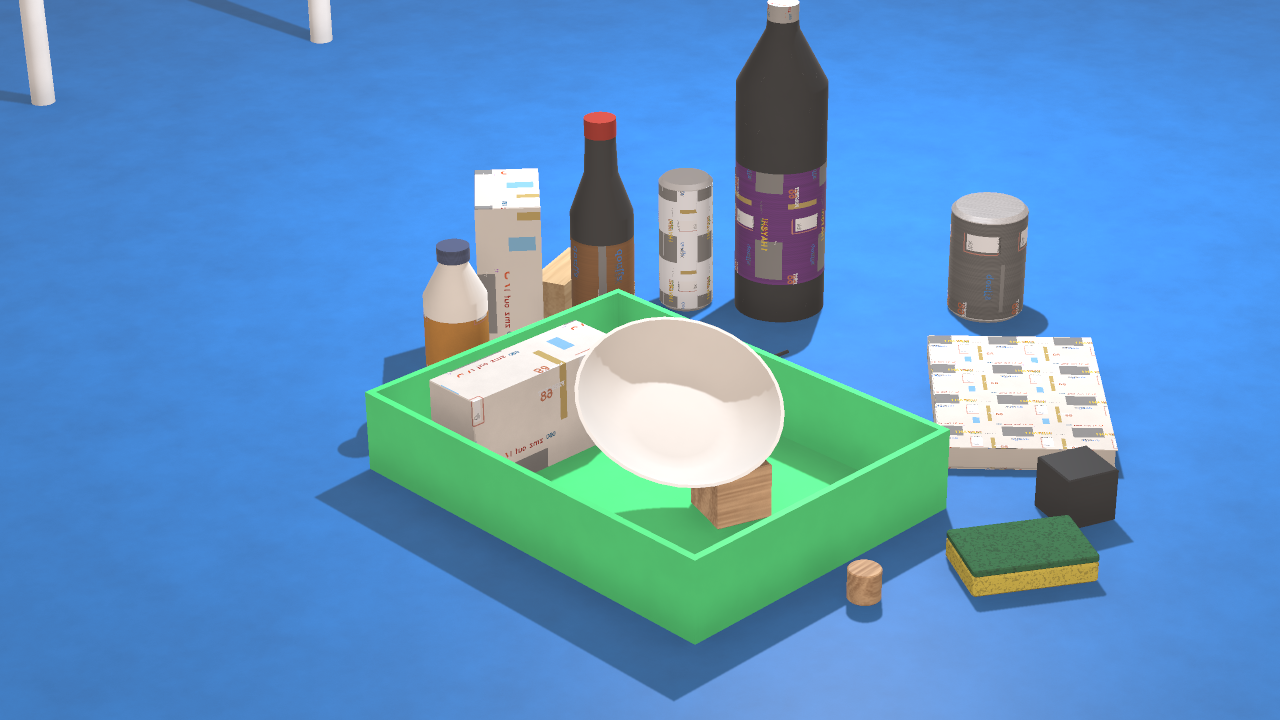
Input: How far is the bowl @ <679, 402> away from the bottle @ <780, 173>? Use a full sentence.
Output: Between the bowl @ <679, 402> and the bottle @ <780, 173>, the distance is 36 centimeters.
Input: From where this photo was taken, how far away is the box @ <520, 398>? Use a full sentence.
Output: The estimated depth of the box @ <520, 398> from the camera is 213 centimeters.
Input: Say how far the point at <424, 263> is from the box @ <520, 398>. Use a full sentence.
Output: The distance separating the point at <424, 263> and the box @ <520, 398> is roughly 49 centimeters.
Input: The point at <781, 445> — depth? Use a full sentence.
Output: The point at <781, 445> appears at a camera distance of 221 centimeters.
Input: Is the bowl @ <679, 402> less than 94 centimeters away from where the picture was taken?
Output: No
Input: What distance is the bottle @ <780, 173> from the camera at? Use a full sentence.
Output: The distance between the lens and the bottle @ <780, 173> is 238 centimeters.
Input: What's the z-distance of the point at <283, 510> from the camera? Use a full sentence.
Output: From the lens, the point at <283, 510> is about 212 centimeters away.
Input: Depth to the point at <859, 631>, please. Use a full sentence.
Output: From the viewpoint of this photo, the point at <859, 631> is 194 centimeters away.
